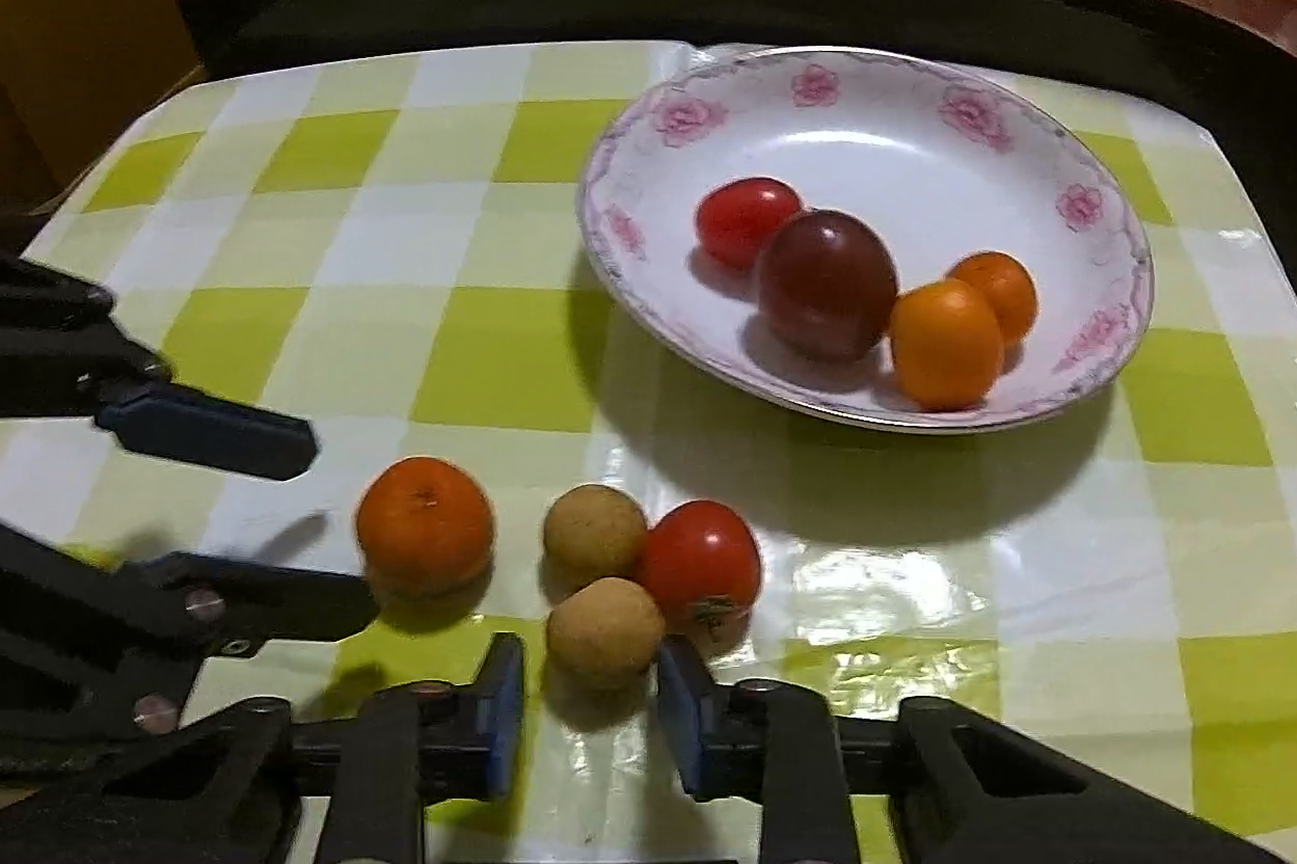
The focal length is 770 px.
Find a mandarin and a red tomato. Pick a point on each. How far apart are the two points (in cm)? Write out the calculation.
Mandarin: pixel (423, 524), depth ≈ 17.8 cm
Red tomato: pixel (701, 568), depth ≈ 16.9 cm
Gap in the image plane ≈ 6.5 cm
Depth gap = 17.8 − 16.9 = 0.9 cm
Straight-line distance = √(gap in the image plane² + depth gap²) = √(6.5² + 0.9²) = 6.6 cm
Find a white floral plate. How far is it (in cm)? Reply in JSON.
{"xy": [903, 87], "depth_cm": 25.7}
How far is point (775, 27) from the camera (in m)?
0.310
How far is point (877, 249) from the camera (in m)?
0.189
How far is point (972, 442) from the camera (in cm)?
20.1
